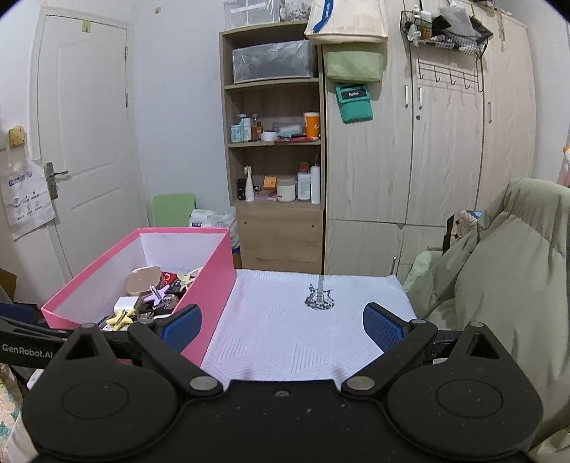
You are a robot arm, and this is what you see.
Q1. Does the wooden shelf at (279, 162) appear deeper in the image than the box at (210, 278)? Format: JSON
A1. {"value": true}

Q2. Does the olive duvet at (498, 285) appear deeper in the image than point (358, 38)? Format: JSON
A2. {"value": false}

Q3. Does point (222, 48) appear deeper in the image than point (205, 79)? Format: JSON
A3. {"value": false}

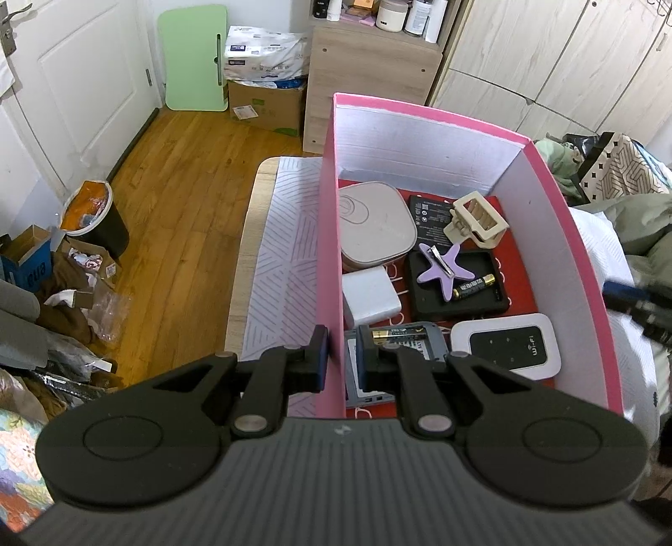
Q4. Does the AA battery at (395, 334) appear deeper in the image than point (270, 155)? Format: JSON
A4. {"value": false}

Q5. Does the white router at (506, 345) appear deeper in the image than the bin at (93, 219)? Format: JSON
A5. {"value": false}

Q6. Does point (201, 80) appear deeper in the image than point (285, 278)? Format: JSON
A6. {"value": true}

